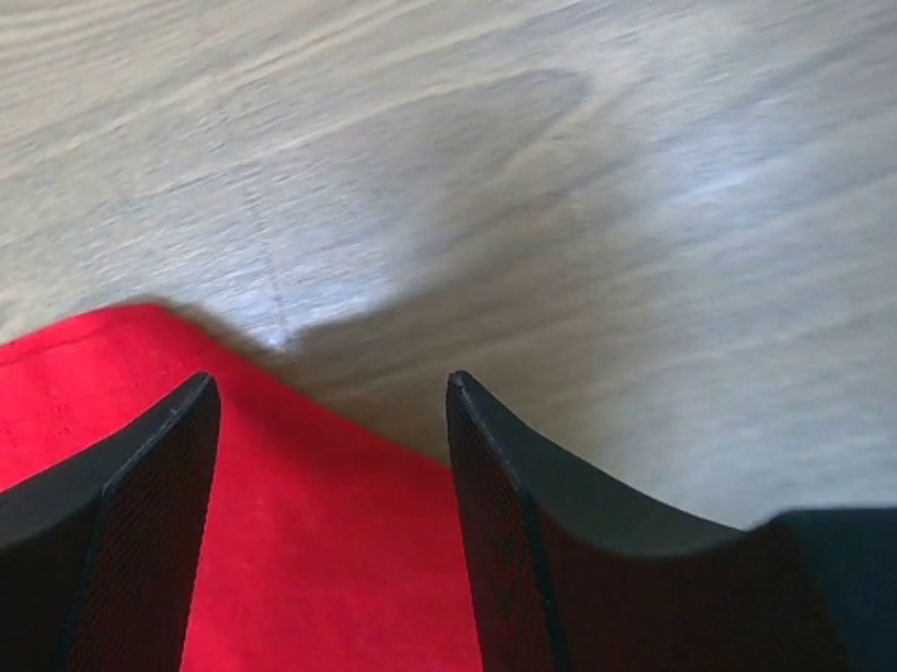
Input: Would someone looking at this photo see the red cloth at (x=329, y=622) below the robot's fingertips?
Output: yep
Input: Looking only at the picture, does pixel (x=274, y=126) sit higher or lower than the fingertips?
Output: higher
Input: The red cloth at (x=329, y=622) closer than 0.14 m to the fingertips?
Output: yep
